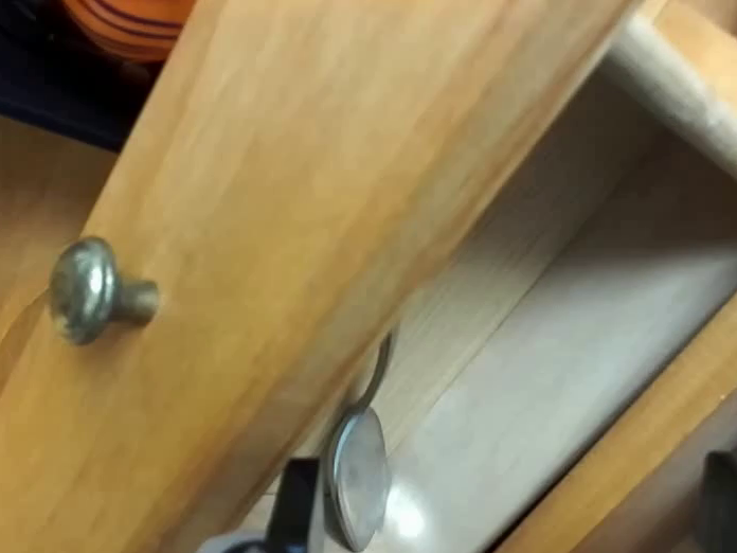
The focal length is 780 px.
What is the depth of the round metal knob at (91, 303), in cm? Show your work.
True size: about 1.6 cm
Edge pixels: (63, 337), (117, 273)
Size in the image = sqrt((117 - 63)^2 + (337 - 273)^2) = 84 px
Depth = focal length * true size / size in the image = 780 * 1.6 / 84 = 14.9 cm
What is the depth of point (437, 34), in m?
0.112
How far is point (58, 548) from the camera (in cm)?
17.5
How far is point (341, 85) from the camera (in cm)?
12.4
